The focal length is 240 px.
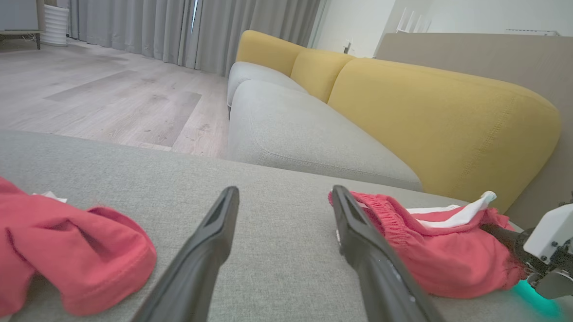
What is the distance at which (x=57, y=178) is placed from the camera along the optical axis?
0.23 meters

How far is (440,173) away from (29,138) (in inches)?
36.72

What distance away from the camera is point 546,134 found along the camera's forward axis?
2.148 ft

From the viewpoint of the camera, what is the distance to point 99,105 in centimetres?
131.8

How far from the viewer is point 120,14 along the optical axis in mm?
2831

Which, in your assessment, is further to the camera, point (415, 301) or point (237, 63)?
point (237, 63)

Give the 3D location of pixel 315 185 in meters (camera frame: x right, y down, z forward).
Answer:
(0.047, 0.040, 0.383)

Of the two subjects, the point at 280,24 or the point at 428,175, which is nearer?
the point at 428,175

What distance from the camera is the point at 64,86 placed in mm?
1423

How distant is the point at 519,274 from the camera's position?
0.860 feet

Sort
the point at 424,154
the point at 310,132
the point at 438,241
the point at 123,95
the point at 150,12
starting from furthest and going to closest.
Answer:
the point at 150,12, the point at 123,95, the point at 424,154, the point at 310,132, the point at 438,241

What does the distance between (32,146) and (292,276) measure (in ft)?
1.16

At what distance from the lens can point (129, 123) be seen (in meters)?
1.23

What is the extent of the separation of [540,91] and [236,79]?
1.58 metres

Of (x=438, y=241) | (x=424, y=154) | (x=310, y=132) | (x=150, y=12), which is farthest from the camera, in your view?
(x=150, y=12)

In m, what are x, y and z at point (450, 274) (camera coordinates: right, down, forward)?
(0.152, 0.105, 0.213)

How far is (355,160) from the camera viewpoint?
66.1 centimetres

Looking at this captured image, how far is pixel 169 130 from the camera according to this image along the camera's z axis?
1299 millimetres

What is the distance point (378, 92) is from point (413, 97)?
0.24 metres

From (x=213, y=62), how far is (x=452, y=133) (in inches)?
126.33

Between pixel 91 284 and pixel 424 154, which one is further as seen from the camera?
pixel 424 154

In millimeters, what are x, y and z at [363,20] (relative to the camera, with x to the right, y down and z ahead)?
(639, -1170, 2026)

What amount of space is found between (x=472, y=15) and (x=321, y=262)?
1822 millimetres
